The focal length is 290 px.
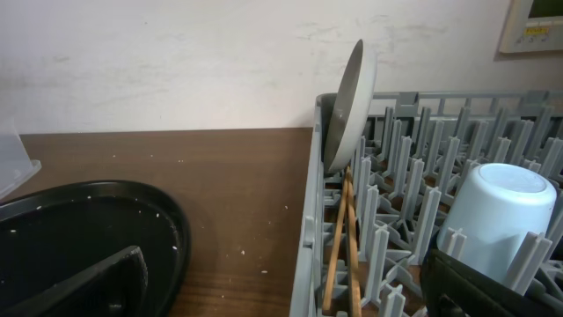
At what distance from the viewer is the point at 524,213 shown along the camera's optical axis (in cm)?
20.7

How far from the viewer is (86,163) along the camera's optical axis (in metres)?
0.54

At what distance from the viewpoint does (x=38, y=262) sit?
0.33 meters

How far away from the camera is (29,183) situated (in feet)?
1.61

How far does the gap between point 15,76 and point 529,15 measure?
1.03 m

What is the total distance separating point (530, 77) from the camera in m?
0.53

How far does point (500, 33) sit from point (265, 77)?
0.43 meters

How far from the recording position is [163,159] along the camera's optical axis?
20.96 inches

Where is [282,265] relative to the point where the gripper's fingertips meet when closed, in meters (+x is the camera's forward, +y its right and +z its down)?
(0.208, 0.004, 0.080)

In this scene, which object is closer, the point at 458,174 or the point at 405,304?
the point at 405,304

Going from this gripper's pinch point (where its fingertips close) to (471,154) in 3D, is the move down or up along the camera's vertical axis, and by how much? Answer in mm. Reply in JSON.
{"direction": "up", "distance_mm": 39}

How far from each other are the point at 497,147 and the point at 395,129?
135 millimetres

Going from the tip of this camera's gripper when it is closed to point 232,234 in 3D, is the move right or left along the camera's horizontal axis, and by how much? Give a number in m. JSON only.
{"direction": "left", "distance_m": 0.056}

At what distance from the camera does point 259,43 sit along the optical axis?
55.2 cm

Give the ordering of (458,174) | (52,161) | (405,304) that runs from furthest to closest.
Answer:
(52,161)
(458,174)
(405,304)

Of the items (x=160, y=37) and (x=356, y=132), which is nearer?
(x=356, y=132)

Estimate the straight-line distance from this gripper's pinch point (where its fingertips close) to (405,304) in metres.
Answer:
0.21

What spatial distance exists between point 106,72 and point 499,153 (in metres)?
0.73

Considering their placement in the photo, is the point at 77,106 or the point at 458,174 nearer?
the point at 458,174

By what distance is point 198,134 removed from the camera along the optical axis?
626 millimetres

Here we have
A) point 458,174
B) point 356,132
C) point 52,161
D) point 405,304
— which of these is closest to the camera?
point 405,304

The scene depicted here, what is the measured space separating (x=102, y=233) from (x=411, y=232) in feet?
1.22

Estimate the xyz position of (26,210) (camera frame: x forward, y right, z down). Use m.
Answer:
(0.407, -0.363, 0.077)

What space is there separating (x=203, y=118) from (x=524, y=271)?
58.0cm

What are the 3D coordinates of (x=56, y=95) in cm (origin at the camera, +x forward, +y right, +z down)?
(64.7, -50.9, -14.2)

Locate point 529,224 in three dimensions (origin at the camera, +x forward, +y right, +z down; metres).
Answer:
(0.210, 0.185, 0.050)

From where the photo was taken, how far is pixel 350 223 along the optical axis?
31.2 cm
